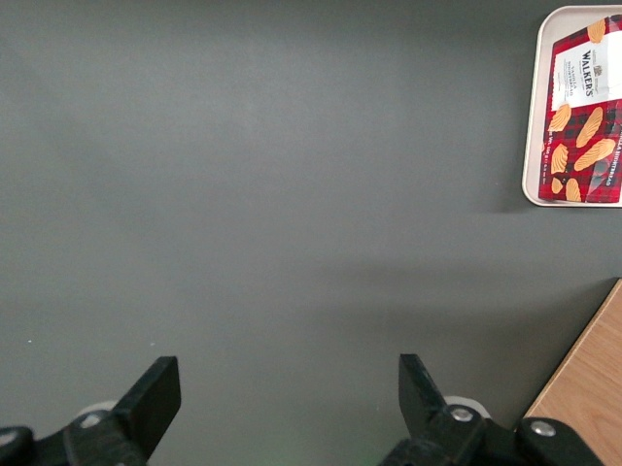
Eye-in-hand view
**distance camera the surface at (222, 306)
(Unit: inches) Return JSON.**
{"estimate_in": 23.8}

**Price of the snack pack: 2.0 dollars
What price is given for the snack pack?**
The snack pack's price is 2.0 dollars.

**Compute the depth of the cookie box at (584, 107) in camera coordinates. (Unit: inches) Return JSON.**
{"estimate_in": 18.4}

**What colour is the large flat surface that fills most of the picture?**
The surface is grey.

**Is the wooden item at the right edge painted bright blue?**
No, it's light brown.

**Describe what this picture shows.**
A grey surface is seen from above, with a Walkers package in a pale tray at the top right, part of a wooden item at the right edge, and two black gripper parts at the bottom.

